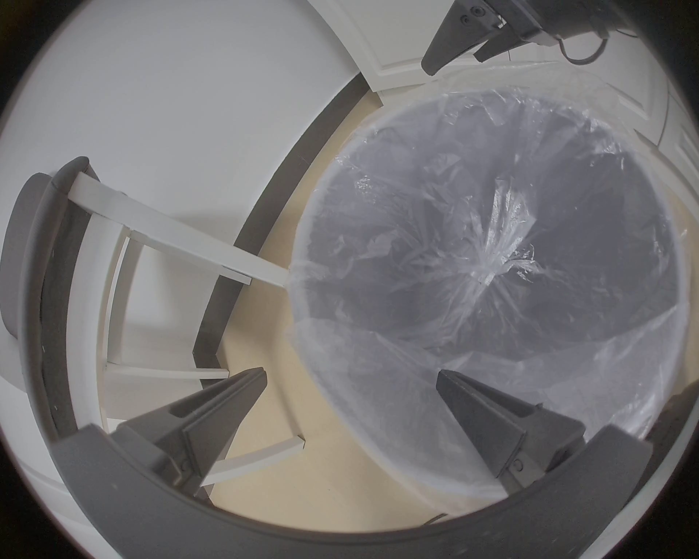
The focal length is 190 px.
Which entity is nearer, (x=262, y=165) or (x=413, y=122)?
(x=413, y=122)

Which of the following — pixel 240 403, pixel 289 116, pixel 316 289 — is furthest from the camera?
pixel 289 116

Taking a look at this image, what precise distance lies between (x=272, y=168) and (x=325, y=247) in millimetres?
584

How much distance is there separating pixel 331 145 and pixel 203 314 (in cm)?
74.4

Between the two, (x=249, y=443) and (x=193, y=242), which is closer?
(x=193, y=242)

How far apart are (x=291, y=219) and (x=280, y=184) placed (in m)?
0.144

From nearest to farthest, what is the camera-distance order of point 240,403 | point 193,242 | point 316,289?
point 240,403 → point 316,289 → point 193,242

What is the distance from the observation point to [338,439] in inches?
11.47

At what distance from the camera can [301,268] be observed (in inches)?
4.40

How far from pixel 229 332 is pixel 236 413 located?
0.658 metres

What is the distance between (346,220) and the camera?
0.134 metres

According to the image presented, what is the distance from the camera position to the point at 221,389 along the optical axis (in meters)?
0.061

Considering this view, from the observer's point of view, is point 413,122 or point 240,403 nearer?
point 240,403

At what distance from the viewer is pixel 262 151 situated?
0.487 metres

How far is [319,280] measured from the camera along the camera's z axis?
0.381 feet

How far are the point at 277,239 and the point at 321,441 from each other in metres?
0.561

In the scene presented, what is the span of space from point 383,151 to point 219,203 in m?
0.547

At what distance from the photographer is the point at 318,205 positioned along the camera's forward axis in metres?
0.122

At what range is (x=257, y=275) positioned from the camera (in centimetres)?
23.3

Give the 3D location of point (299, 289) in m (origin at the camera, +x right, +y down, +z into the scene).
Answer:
(-0.029, 0.005, 0.107)

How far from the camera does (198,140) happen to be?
0.343 meters

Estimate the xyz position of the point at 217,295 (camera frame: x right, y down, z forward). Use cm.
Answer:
(-44.2, 4.9, 55.0)

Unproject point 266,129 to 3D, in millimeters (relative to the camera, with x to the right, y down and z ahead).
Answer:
(-258, -472, 458)
